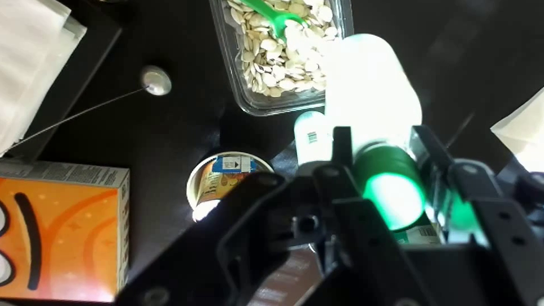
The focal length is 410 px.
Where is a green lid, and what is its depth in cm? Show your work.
Pixel: (386, 176)
Edges: (372, 148), (411, 223)
Span in pixels = sqrt((411 - 372)^2 + (223 - 148)^2) = 85 px
Actual span ≈ 3.0 cm
Distance = focal length * actual span / span in pixels = 410 * 3.0 / 85 = 14.5 cm
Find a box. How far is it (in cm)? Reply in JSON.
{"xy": [37, 214], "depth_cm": 53.0}
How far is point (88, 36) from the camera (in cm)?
45.4
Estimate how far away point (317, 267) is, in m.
0.662
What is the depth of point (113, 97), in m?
0.522
